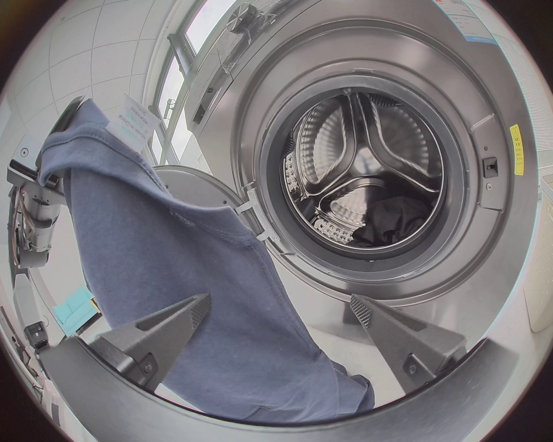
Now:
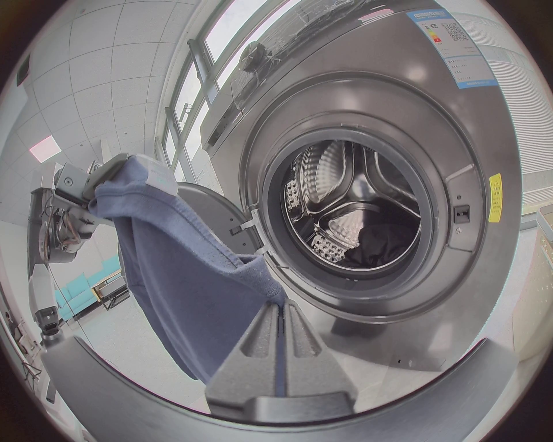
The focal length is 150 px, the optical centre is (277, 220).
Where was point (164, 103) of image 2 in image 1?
[147, 102]
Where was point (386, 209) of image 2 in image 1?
[392, 183]
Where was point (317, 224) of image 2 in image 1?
[318, 207]
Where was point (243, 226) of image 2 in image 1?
[239, 209]
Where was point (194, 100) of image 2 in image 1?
[177, 94]
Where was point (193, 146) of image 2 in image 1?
[181, 145]
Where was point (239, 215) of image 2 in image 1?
[233, 197]
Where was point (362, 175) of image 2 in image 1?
[364, 148]
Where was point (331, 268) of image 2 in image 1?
[344, 250]
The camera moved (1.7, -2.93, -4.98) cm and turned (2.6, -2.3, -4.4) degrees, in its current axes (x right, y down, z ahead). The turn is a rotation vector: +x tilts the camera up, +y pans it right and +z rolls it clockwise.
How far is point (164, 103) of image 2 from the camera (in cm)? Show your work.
Match in image 1: (147, 102)
Lens distortion: too large to triangulate
Depth by eye ~ 196.9 cm
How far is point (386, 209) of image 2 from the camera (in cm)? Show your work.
Match in image 1: (392, 183)
Lens distortion: too large to triangulate
Depth by eye ~ 39.2 cm
